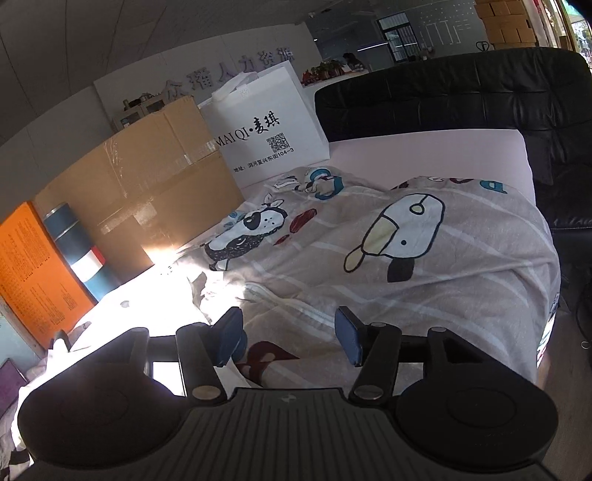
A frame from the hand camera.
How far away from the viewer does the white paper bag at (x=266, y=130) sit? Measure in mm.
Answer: 605mm.
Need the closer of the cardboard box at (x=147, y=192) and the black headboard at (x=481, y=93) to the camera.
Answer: The cardboard box.
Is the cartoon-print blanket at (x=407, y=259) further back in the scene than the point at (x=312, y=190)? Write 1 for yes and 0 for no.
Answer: 0
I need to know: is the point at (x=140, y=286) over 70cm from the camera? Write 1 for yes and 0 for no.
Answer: 0
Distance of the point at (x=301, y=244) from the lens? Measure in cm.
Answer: 29.3cm.
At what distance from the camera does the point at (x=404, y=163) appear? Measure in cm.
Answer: 45.8cm.
